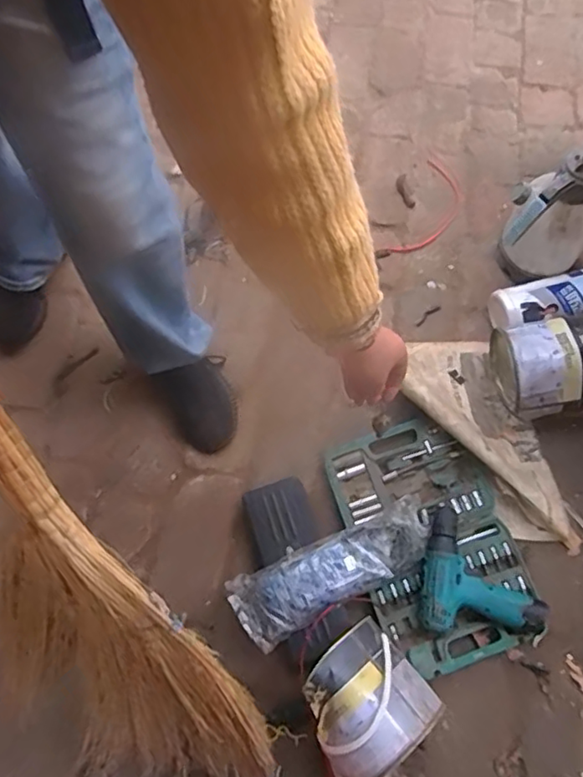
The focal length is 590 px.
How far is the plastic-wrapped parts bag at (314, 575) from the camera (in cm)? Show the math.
Edge pixels: (236, 618), (427, 521)
Physical span ≈ 32.6 cm
Apparent span = √((427 - 236)² + (618 - 521)²) = 214 px
Depth = focal length · physical span / apparent span = 590 · 32.6 / 214 = 89.9 cm
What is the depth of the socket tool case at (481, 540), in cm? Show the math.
Edge pixels: (392, 425), (478, 662)
Physical span ≈ 40.3 cm
Apparent span = √((478 - 392)² + (662 - 425)²) = 252 px
Depth = focal length · physical span / apparent span = 590 · 40.3 / 252 = 94.4 cm
